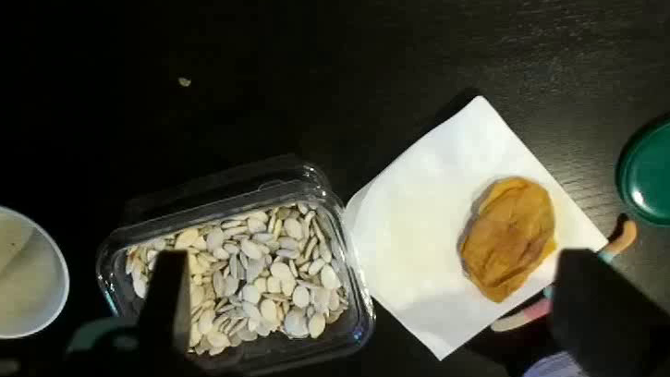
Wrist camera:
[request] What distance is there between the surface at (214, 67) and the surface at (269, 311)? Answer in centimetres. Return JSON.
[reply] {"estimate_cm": 18.6}
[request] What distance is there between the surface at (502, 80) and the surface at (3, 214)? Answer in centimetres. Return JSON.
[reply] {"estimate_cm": 38.4}
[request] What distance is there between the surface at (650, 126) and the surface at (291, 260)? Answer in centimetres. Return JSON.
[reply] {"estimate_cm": 27.6}
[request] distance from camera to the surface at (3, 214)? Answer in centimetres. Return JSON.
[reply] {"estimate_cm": 49.5}
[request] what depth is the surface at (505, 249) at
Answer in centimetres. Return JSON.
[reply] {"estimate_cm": 54.2}
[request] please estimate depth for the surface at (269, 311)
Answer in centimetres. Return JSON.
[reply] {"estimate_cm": 50.7}
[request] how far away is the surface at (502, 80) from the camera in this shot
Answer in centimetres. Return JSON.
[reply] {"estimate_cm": 50.2}
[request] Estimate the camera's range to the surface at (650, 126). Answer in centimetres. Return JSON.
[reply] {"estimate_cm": 52.3}
